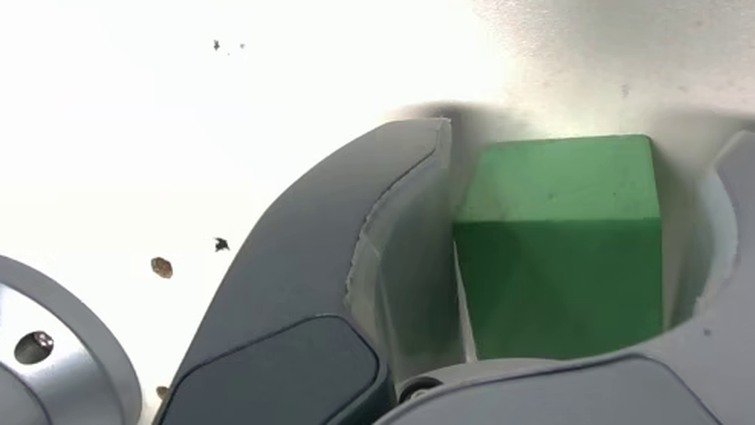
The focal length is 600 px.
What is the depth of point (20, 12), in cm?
17.1
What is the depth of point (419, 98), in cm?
15.3
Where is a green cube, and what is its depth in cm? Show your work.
Pixel: (558, 222)
Edges: (458, 255), (658, 243)
Size in the image = √((658 - 458)² + (255 - 243)²) = 200 px
Real size ≈ 3.8 cm
Distance from the camera = focal length × real size / size in the image = 600 × 3.8 / 200 = 11.4 cm
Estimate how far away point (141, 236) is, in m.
0.20
